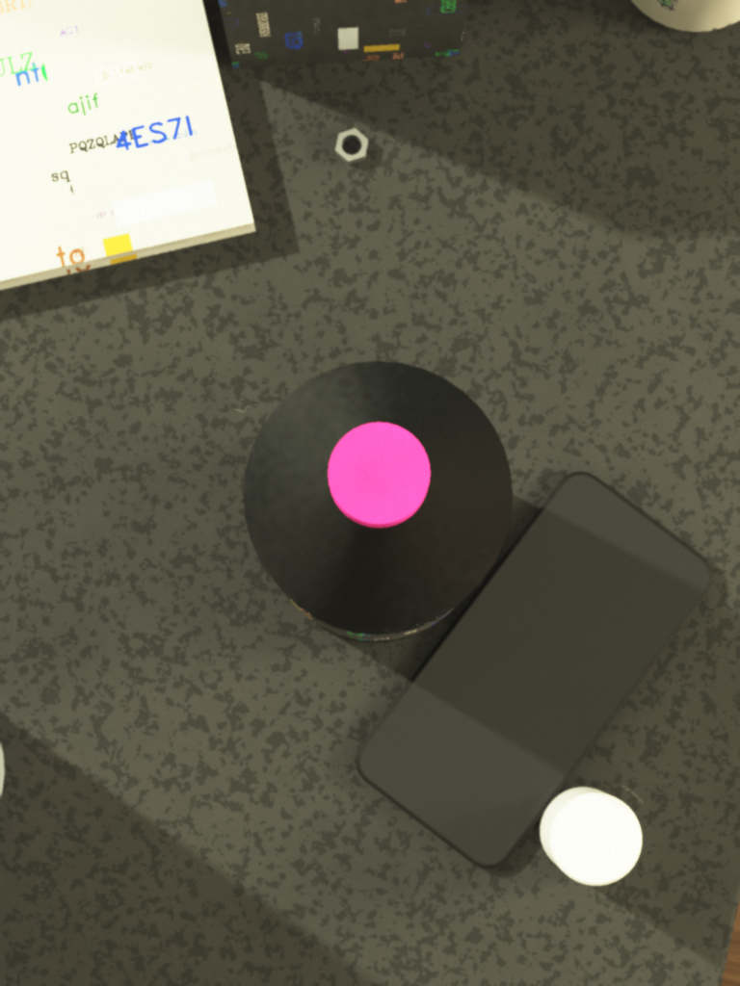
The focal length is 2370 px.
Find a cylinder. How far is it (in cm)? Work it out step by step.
Location: (591, 836)
Opposite edges: (562, 869), (620, 800)
Size in the image = sqrt((620 - 562)^2 + (869 - 800)^2) = 90 px
Physical size: about 3.5 cm
Depth = focal length * physical size / size in the image = 2370 * 3.5 / 90 = 92.2 cm
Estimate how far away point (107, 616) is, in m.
1.00
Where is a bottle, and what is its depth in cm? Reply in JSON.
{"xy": [378, 499], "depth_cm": 69.4}
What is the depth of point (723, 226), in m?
1.02
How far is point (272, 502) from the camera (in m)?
0.75
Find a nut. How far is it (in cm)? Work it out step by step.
Location: (346, 137)
Opposite edges: (348, 164), (355, 128)
Size in the image = sqrt((355 - 348)^2 + (164 - 128)^2) = 37 px
Physical size: about 1.6 cm
Depth = focal length * physical size / size in the image = 2370 * 1.6 / 37 = 102.5 cm
